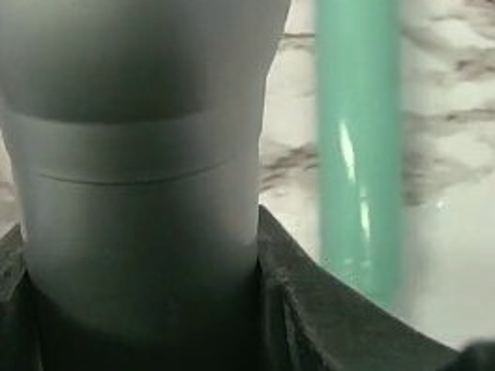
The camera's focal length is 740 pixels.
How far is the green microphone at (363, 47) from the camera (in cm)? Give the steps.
True size ≈ 3.3 cm
Edges: (316, 48), (400, 47)
Size in pixels = √((400 − 316)² + (48 − 47)²) = 84 px
Distance from the camera = focal length × true size ÷ size in pixels = 740 × 3.3 ÷ 84 = 29.1 cm
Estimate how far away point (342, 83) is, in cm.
28.8
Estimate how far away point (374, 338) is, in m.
0.082
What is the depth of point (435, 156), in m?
0.297
